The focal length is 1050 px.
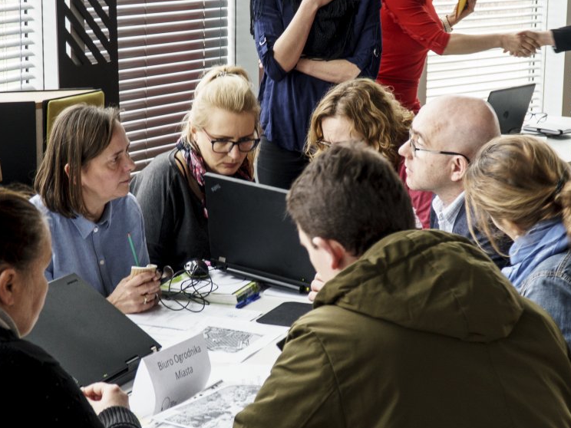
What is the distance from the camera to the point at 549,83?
25.5 feet

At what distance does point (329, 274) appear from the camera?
1906 mm

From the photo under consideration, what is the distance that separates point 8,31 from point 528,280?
3.17 meters

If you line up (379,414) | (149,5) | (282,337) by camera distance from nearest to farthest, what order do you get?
(379,414) → (282,337) → (149,5)

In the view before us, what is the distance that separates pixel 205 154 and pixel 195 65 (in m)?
2.24

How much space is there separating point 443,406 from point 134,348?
43.4 inches

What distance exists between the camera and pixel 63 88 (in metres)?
4.74

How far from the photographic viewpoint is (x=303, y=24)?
4.20 m

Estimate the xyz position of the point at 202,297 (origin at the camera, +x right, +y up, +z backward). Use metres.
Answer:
(-0.25, -0.25, -3.09)

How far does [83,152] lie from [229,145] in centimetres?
61

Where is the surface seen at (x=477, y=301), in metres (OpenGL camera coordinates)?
(0.30, -0.14, -1.67)

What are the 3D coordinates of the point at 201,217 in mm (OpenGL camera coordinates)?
(-285, -12, -3559)

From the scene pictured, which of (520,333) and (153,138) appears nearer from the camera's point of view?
(520,333)

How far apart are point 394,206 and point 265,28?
2597 millimetres

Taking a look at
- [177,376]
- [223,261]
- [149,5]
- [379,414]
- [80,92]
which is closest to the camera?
[379,414]

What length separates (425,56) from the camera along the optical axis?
5032mm

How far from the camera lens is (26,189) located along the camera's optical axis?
300 centimetres

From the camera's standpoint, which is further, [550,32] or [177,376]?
[550,32]

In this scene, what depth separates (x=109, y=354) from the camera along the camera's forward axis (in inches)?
98.3

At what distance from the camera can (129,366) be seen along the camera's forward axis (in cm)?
251

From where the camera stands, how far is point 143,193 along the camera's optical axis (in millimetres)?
3595

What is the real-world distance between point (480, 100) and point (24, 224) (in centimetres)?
167

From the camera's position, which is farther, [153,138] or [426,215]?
[153,138]
